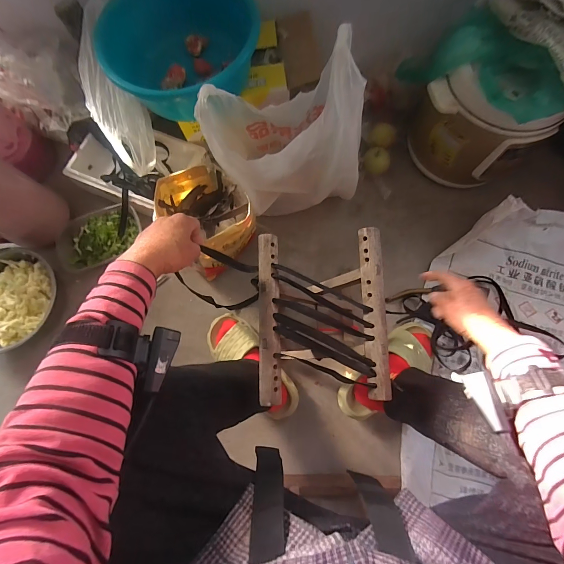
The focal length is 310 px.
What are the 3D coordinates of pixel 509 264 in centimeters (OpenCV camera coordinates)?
(54.9, -4.2, 75.8)

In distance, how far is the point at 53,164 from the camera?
88.3 centimetres

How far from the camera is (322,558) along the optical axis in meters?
0.20

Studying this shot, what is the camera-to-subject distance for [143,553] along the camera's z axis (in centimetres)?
29.7

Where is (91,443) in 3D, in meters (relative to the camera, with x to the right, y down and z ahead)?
(-0.161, 0.137, 0.266)

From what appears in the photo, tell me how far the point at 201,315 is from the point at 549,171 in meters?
1.01

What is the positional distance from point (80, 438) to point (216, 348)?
0.46 m

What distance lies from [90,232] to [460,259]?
35.88 inches

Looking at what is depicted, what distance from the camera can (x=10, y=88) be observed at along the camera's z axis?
74.8cm

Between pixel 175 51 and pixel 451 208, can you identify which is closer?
pixel 175 51

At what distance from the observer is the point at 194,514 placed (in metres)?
0.33

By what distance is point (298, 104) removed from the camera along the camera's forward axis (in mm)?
613

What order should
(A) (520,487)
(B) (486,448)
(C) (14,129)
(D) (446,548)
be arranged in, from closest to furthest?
1. (D) (446,548)
2. (A) (520,487)
3. (B) (486,448)
4. (C) (14,129)

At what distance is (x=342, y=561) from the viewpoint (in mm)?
197

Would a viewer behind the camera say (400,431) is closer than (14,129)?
Yes

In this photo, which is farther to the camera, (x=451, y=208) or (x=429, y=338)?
(x=451, y=208)

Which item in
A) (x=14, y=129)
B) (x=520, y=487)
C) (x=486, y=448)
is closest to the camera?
(x=520, y=487)

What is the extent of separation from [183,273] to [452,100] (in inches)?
26.92

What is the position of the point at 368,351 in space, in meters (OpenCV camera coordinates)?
(0.134, 0.107, 0.486)

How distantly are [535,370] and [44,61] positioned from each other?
1139 mm

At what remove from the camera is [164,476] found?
1.098ft

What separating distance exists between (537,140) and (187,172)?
0.71 metres

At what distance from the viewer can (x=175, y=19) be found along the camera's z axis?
67.5 cm
